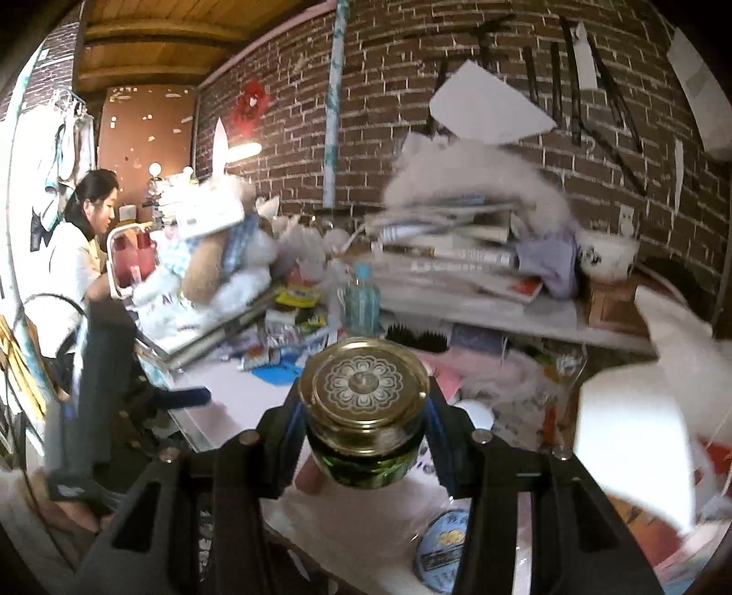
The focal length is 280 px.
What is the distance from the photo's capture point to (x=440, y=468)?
7.6 cm

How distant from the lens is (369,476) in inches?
3.67

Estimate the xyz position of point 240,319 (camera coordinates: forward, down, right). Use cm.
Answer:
(41.2, 1.5, -19.7)

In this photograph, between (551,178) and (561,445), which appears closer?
(561,445)

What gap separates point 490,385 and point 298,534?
26.5 centimetres

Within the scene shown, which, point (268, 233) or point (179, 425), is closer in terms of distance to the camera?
point (179, 425)

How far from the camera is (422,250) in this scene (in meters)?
0.44

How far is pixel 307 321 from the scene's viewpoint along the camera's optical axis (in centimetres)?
45.4

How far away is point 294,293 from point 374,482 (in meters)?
0.43

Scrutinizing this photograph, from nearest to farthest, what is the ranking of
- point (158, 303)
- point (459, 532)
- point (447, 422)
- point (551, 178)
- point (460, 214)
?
point (447, 422)
point (459, 532)
point (158, 303)
point (460, 214)
point (551, 178)

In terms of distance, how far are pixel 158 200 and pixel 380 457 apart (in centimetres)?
153.6

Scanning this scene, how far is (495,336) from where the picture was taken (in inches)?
14.42

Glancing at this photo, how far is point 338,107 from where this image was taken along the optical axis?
66.9cm

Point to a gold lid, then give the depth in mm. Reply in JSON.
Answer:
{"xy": [363, 412], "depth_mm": 86}

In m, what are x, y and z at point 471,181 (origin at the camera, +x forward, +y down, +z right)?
(0.441, -0.232, 0.190)

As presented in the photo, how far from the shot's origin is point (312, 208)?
36.18 inches

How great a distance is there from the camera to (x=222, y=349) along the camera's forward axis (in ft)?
1.19

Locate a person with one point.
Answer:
[82,256]

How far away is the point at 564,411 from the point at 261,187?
1.22m
